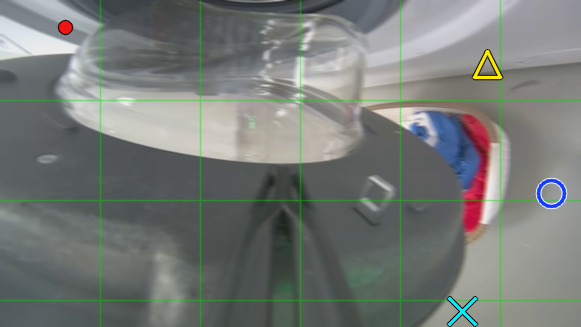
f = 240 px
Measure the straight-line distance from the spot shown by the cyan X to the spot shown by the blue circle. Roughly 305 mm.
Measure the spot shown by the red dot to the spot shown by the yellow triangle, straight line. Roughly 586 mm.
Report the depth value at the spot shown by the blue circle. Roughly 414 mm.
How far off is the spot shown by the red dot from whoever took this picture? Roughly 265 mm.
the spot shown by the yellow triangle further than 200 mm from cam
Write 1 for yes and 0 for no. 1
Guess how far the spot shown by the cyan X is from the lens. Roughly 537 mm.
